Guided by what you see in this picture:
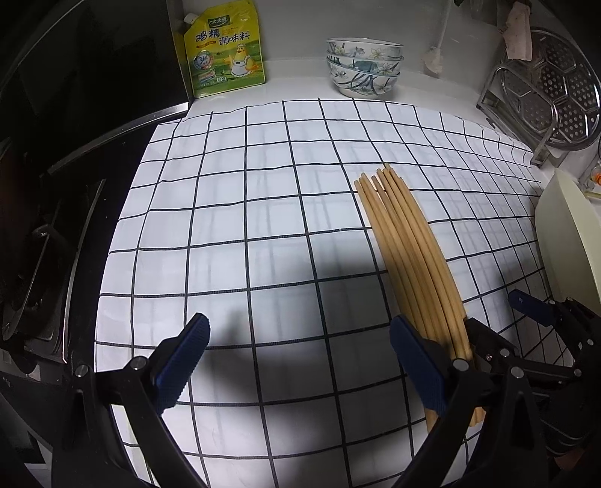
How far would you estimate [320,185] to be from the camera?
0.201 m

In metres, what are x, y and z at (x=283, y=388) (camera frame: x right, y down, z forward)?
(-0.010, 0.085, 0.125)

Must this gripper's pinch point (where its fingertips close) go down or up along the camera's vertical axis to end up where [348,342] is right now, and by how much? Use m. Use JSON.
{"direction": "down", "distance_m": 0.024}

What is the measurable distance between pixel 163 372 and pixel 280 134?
24.3cm

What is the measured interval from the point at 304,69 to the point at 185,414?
1.627 feet

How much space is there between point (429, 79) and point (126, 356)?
650mm

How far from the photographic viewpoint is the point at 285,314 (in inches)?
5.82

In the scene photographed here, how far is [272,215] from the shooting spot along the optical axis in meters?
0.183

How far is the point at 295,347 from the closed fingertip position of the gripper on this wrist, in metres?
0.027

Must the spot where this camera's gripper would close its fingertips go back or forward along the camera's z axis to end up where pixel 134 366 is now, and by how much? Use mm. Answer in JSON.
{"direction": "back", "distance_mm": 71}

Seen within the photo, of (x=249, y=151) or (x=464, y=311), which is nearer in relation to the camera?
(x=464, y=311)

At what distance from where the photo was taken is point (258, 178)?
0.202 metres

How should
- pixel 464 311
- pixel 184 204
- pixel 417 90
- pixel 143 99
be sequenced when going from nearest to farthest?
pixel 464 311 < pixel 184 204 < pixel 143 99 < pixel 417 90

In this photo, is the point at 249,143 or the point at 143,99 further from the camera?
the point at 143,99

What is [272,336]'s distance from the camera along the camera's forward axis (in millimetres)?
140

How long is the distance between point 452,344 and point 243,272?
0.163m

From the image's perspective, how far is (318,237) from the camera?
0.576ft

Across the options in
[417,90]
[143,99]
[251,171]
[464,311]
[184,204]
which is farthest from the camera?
[417,90]

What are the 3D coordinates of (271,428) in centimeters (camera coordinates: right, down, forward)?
(-1.8, 11.0, 11.1)

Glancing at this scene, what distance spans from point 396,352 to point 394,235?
10.2cm

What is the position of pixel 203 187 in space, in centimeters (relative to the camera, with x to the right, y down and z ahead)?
(-9.0, -6.0, 19.5)

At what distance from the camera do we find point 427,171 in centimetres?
21.9

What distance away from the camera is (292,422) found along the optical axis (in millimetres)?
114

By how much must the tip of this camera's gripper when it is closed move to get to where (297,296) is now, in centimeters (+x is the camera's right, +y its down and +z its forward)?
(-0.1, -0.5, 2.3)

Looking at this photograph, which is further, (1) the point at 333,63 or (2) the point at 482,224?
(1) the point at 333,63

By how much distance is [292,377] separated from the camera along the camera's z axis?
128mm

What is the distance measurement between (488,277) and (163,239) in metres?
0.293
